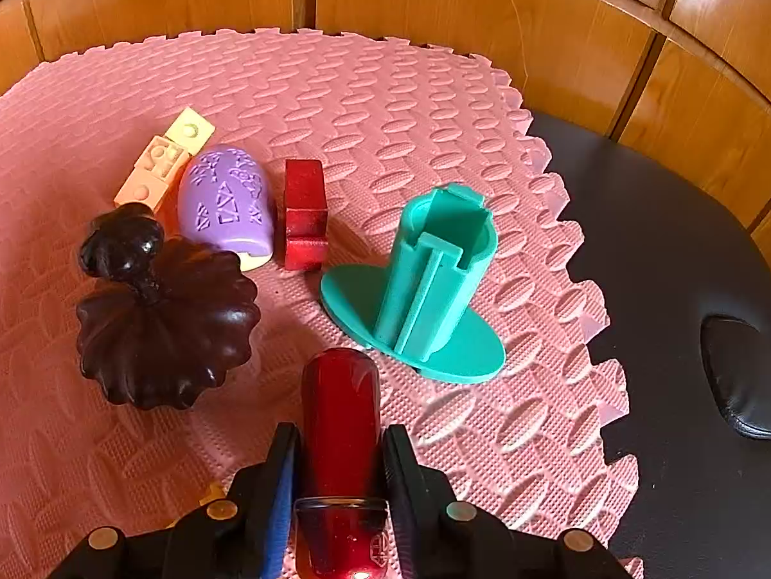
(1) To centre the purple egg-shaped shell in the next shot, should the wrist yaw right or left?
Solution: Left
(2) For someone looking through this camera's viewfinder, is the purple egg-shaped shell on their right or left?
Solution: Left
